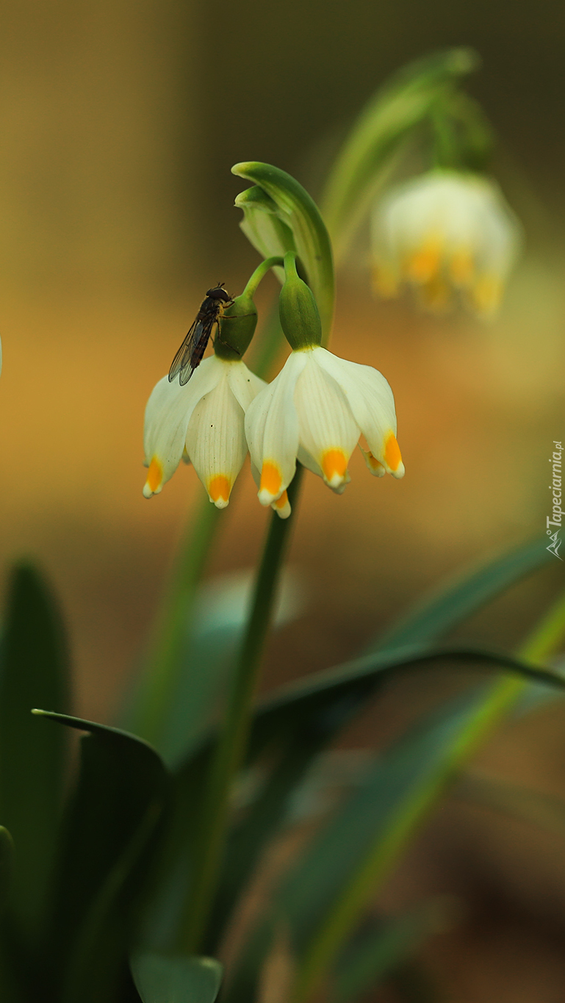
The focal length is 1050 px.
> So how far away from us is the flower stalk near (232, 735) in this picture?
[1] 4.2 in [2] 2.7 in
[1] 4.2 in
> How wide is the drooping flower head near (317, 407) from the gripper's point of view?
0.5 in.
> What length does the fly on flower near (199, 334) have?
0.4 in.
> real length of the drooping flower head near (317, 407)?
0.8 in.
